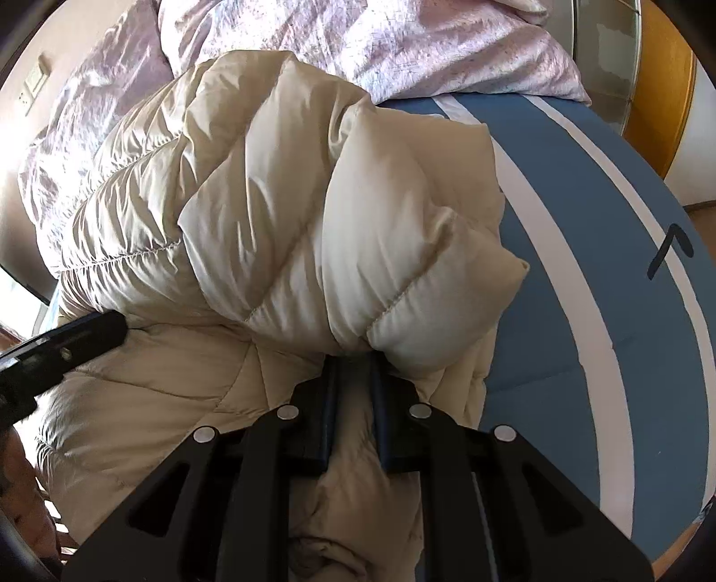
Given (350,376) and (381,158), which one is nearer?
(381,158)

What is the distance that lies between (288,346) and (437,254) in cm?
6.0

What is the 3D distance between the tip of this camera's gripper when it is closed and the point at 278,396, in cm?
4.5

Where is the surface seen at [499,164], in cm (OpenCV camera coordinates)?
(11.8, -10.5, 18.8)

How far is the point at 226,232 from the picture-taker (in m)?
0.074

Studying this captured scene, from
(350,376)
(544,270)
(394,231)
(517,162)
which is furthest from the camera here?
(517,162)

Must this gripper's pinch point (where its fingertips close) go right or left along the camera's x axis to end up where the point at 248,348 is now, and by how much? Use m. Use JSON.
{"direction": "left", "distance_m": 0.046}

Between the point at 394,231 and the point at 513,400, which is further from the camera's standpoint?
the point at 513,400

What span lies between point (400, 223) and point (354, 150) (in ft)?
0.081

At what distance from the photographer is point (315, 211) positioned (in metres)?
0.075

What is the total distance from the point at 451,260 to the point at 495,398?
0.088 meters

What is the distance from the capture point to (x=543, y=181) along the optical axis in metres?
0.169

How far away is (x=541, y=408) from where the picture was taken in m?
0.103

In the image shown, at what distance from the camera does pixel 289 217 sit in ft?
0.245

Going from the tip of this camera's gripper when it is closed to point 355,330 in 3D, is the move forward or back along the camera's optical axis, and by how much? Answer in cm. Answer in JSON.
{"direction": "back", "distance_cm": 4.7}

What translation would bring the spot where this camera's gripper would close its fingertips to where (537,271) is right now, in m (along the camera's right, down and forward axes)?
(0.109, -0.050, 0.011)

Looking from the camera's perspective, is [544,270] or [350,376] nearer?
[350,376]

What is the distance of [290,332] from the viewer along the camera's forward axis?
8.8 centimetres

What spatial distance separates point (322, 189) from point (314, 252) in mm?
18

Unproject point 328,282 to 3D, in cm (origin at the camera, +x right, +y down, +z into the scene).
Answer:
(-0.7, -0.3, 7.7)

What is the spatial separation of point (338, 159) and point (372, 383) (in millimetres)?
69

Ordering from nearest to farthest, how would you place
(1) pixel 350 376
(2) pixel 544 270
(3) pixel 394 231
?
1. (3) pixel 394 231
2. (1) pixel 350 376
3. (2) pixel 544 270

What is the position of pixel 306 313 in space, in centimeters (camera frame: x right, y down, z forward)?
(-1.5, 0.6, 8.3)

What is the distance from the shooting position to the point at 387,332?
0.254 ft

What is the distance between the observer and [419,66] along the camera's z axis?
0.717 ft

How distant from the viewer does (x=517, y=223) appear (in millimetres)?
159
